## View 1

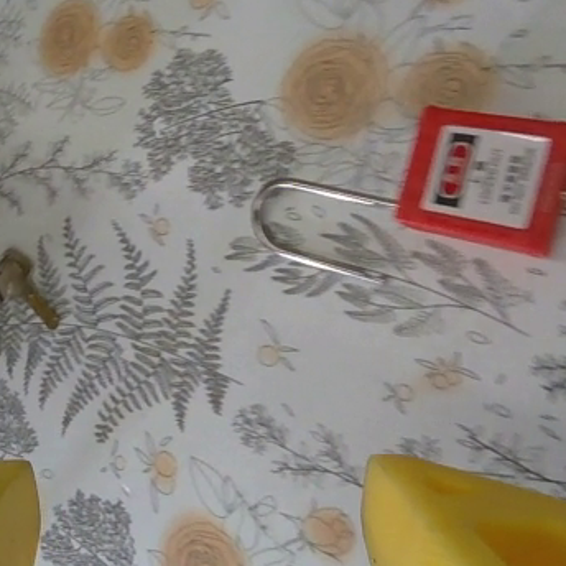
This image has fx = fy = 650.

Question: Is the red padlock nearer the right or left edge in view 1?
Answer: right

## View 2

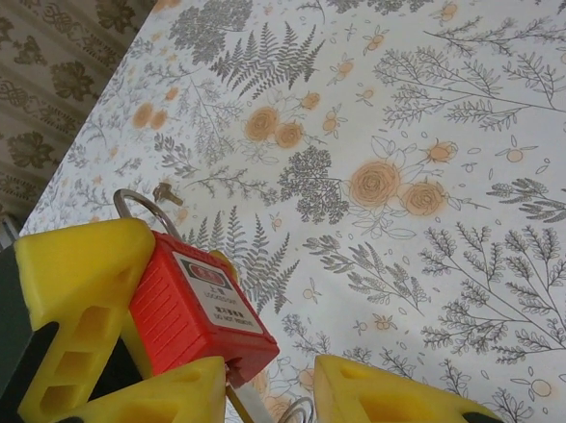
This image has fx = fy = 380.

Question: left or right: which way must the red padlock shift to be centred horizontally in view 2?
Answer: right

